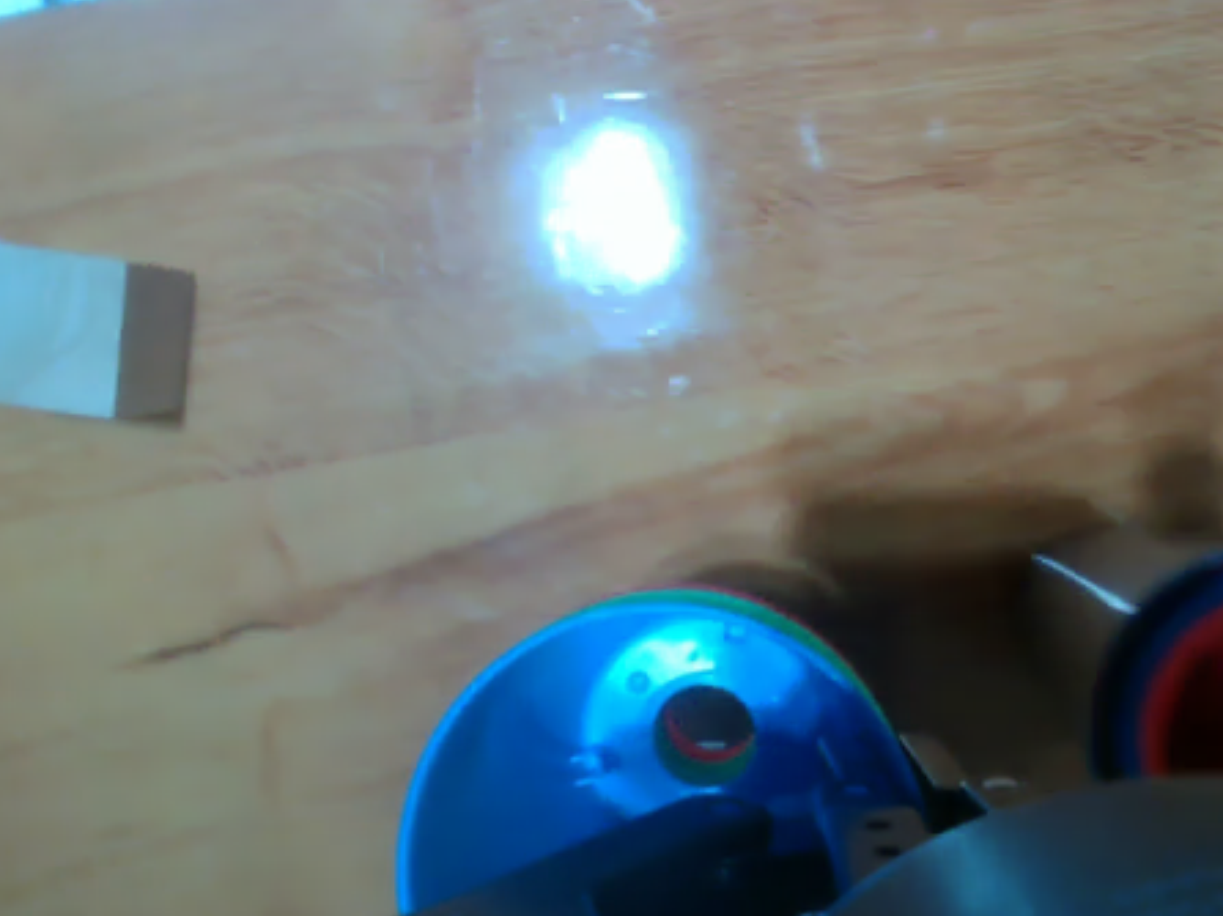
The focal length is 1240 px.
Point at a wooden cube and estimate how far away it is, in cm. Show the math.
Position in the image: (83, 319)
Opposite edges: (65, 413), (88, 256)
Size in the image = sqrt((88 - 65)**2 + (413 - 256)**2) = 159 px
Actual size ~ 4.8 cm
Depth = focal length * actual size / size in the image = 1240 * 4.8 / 159 = 37.4 cm
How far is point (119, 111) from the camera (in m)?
0.41
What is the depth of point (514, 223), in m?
0.42
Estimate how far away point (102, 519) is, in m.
0.43
